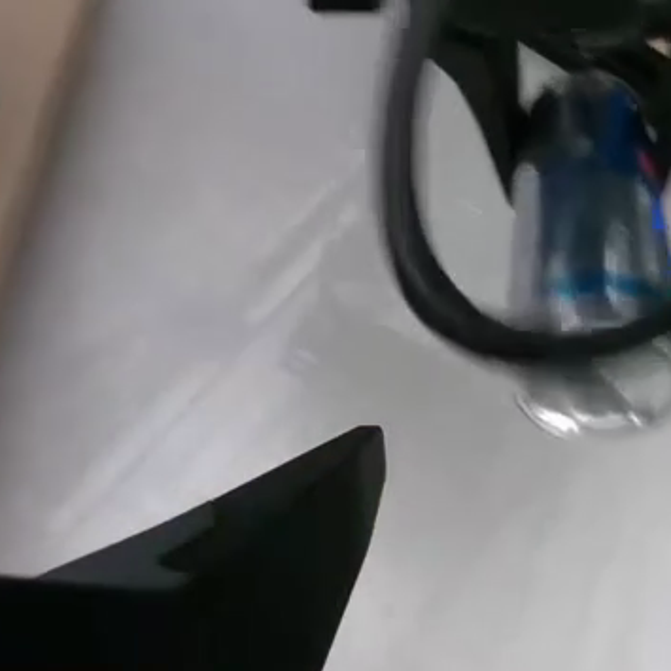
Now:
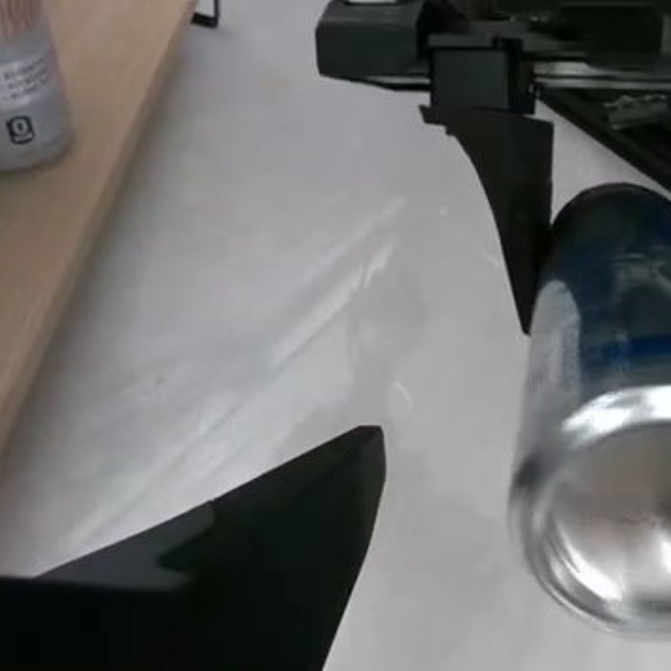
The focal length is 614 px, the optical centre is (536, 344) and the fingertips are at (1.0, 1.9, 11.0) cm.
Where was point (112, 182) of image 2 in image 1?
[37, 146]
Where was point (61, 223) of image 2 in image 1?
out of view
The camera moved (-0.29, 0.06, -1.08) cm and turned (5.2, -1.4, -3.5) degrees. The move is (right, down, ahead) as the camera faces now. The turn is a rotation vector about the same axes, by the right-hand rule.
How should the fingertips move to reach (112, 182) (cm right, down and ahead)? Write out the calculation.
In image 1: (37, 146)
Lens distortion: small
With the camera's turn undone = (37, 146) rotated by (-5.2, 1.4, 3.5) degrees = (85, 181)
Disparity in x = 85 - 112 = -27 px
Pixels from centre = 85 - 536 = -451 px
Depth = (focal length · move right - pixels from centre · move ahead) / disparity = (614 · (-0.29) - (-451) · (-1.08)) / (-27) = (-178.06 - 487.08) / (-27) = -665.14 / (-27) = 24.6 cm
Right of the camera ≈ -17.2 cm
Down from the camera ≈ -6.6 cm
From the fingertips = (right, down, depth) - fingertips = (-17.2, -6.6, 24.6) - (1.0, 1.9, 11.0) = (-18.2, -8.5, 13.6) cm
Between the fingers? no
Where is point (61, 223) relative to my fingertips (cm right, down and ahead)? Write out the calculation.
In image 1: out of view, so can't triangulate
Estimated depth ≈ 22.7 cm
Right of the camera ≈ -17.8 cm
Down from the camera ≈ -4.5 cm
From the fingertips = (right, down, depth) - fingertips = (-17.8, -4.5, 22.7) - (1.0, 1.9, 11.0) = (-18.8, -6.4, 11.7) cm
Between the fingers? no
